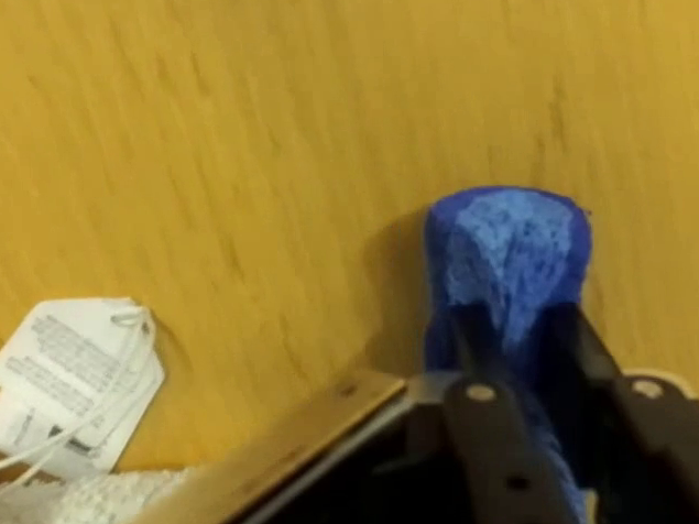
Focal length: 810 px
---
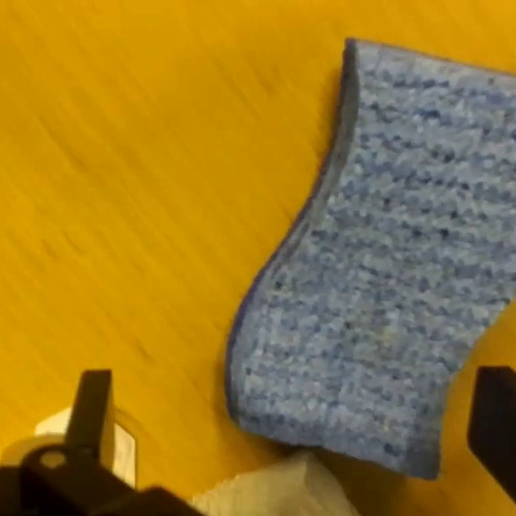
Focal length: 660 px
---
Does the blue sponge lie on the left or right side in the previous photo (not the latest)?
Right.
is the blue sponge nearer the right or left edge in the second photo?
Right.
